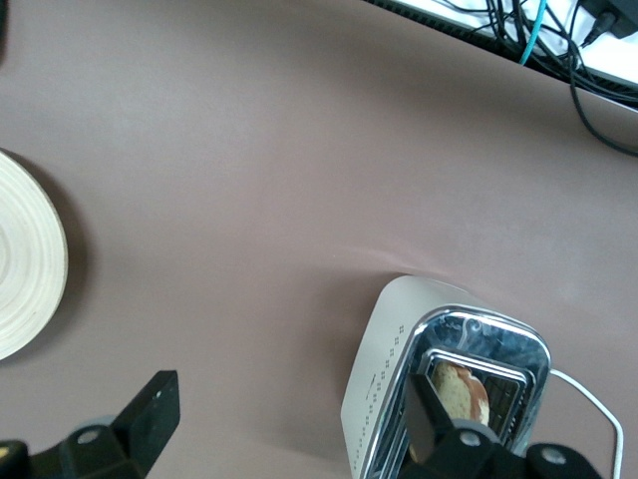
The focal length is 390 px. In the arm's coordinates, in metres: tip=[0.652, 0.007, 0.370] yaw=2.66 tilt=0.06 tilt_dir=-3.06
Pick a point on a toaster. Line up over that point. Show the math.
Toaster: pixel (394, 370)
Spot straight below the gripper: (297, 262)
Offset right in the image ≈ 0.094 m
Offset up in the image ≈ -0.087 m
Image right, in the arm's axes = (cos(yaw), sin(yaw)) = (cos(2.66), sin(2.66)) = (-0.886, 0.463)
Image up, in the arm's axes = (-sin(yaw), cos(yaw)) = (-0.463, -0.886)
Move = offset right · image right + offset up · image up = 0.094 · (-0.886, 0.463) + (-0.087) · (-0.463, -0.886) = (-0.043, 0.121) m
Target = tip + move = (0.652, 0.007) + (-0.043, 0.121) = (0.609, 0.128) m
Distance to move = √((-0.043)² + 0.121²) = 0.128 m
Lined up before the move (within 0.02 m)? 0.128 ≥ 0.02, so no
